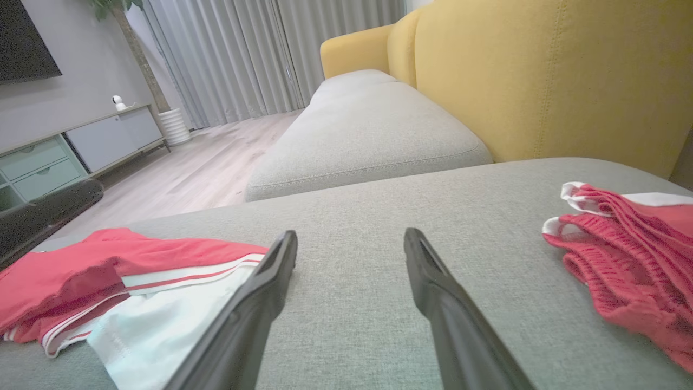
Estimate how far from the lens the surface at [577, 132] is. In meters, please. 0.444 m.
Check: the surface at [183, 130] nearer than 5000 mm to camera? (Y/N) Y.
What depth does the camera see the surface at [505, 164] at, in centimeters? 38.9 cm.
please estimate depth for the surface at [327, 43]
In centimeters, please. 258.1 cm.
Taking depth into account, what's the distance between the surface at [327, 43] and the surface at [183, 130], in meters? 1.859 m.
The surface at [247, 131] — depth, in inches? 114.0 in.
